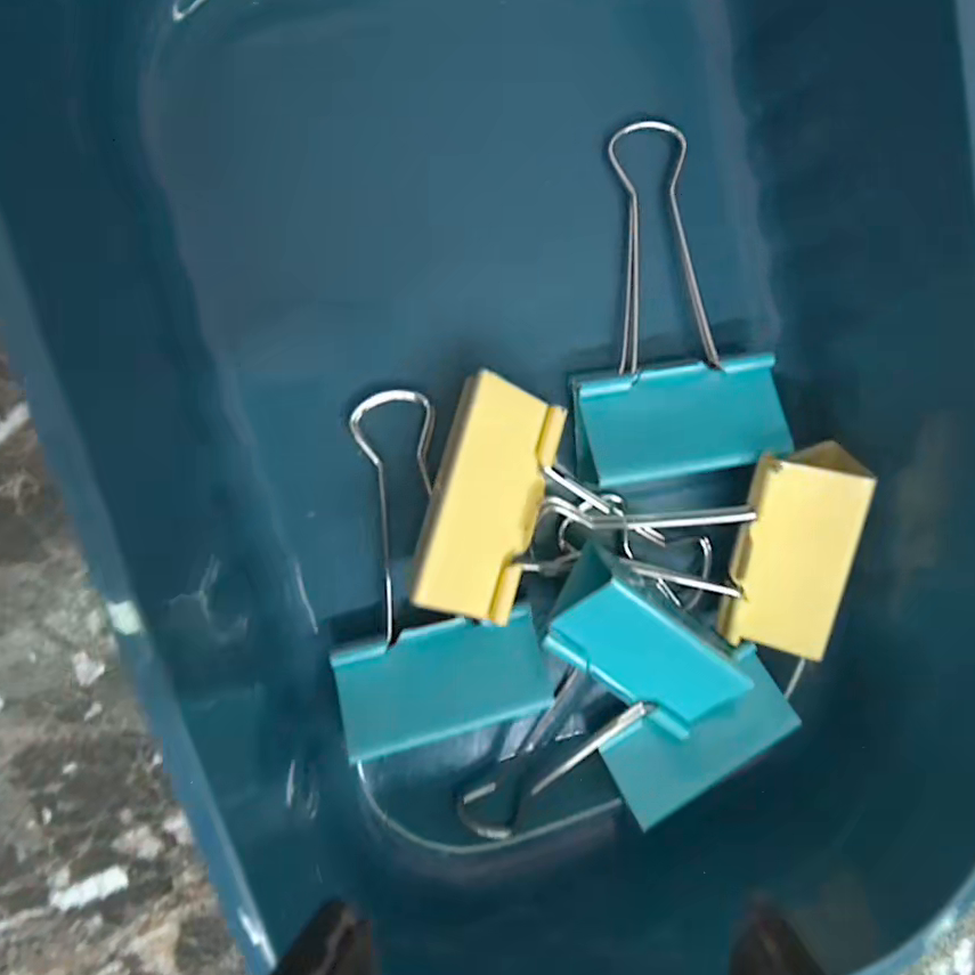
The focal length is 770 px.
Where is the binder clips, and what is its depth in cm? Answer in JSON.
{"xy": [485, 500], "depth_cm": 17.2}
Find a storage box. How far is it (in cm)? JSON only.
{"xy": [11, 237], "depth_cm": 10.8}
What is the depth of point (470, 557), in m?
0.173
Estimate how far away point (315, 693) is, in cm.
18.7
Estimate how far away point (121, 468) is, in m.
0.128
